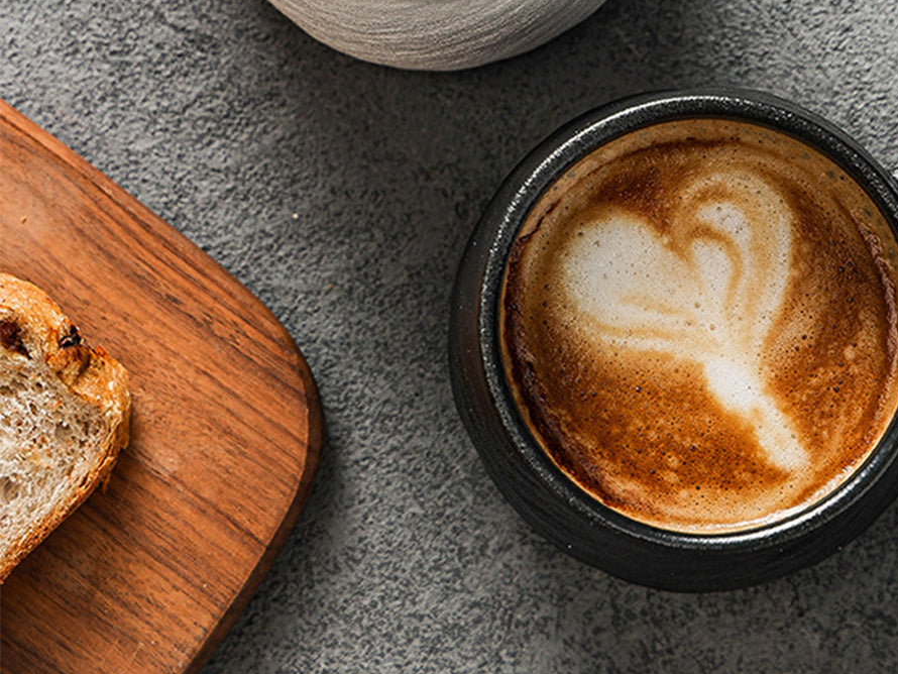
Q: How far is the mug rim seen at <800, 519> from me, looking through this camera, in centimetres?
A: 36.8
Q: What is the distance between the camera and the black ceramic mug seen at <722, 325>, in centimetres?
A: 40.5
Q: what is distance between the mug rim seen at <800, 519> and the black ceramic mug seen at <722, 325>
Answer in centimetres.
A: 4.8
